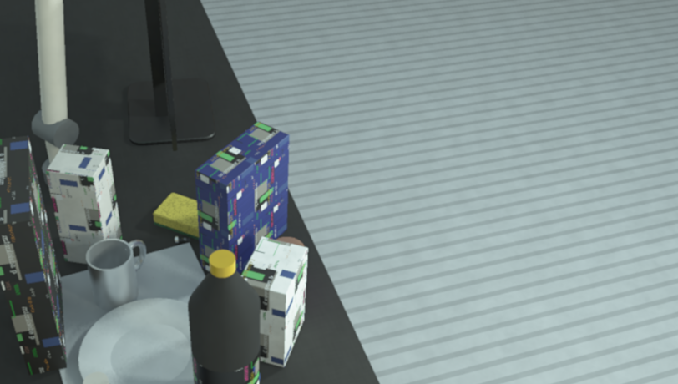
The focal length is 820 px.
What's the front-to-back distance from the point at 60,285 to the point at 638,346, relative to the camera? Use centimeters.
80
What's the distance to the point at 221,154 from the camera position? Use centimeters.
126
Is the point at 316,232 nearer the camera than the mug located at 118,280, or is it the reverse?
mug located at 118,280
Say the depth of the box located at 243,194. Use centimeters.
126
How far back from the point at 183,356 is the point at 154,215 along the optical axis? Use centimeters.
20
